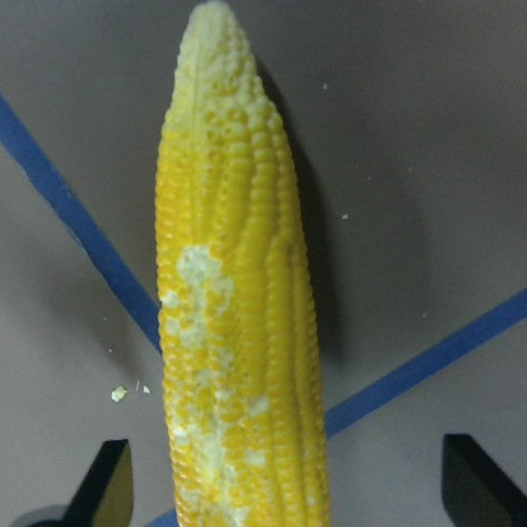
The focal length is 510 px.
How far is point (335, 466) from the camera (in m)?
0.200
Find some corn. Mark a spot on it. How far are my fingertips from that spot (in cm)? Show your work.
Where the fingertips would meet: at (282, 448), depth ≈ 16.0 cm
Corn: at (242, 384), depth ≈ 14.4 cm
Forward = object depth − fingertip depth = 14.4 − 16.0 = -1.6 cm
Right of the fingertips ≈ -1.3 cm
Down from the fingertips ≈ -2.4 cm
Distance = √(forward² + right² + down²) = √((-1.6)² + (-1.3)² + (-2.4)²) = 3.2 cm
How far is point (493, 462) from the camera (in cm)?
12.5
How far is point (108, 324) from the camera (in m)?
0.188
